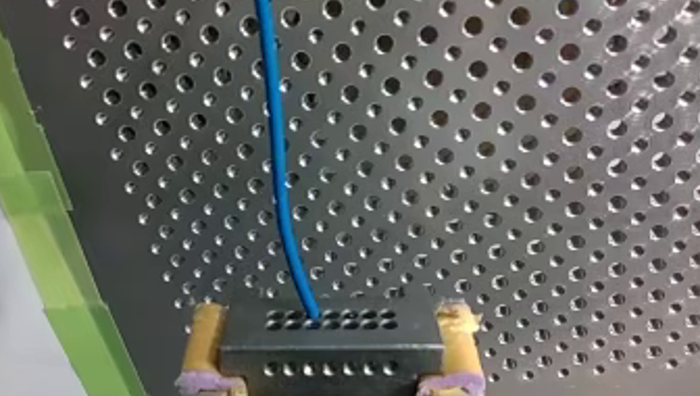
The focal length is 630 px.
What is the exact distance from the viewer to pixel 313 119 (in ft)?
1.026

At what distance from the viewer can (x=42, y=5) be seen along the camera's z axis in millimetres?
298

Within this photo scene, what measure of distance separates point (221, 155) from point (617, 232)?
0.210 metres

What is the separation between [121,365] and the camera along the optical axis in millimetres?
403

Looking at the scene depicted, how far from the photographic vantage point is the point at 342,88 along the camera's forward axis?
304mm

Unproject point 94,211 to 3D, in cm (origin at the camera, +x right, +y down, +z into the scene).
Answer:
(-14.4, 0.8, 35.0)

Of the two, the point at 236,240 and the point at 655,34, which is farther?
the point at 236,240

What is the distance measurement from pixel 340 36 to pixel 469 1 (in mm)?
59

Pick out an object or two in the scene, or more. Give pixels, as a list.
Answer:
- grey metal connector (330,355)
- blue cable (278,146)

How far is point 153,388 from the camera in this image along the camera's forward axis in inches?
16.17

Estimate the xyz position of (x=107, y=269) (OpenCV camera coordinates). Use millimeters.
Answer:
(-145, 43, 368)

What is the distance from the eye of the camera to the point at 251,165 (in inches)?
12.90

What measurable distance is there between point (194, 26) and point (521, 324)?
0.784ft

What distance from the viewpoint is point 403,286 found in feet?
1.166

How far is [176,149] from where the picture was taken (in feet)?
1.071

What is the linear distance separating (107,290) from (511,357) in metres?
0.247
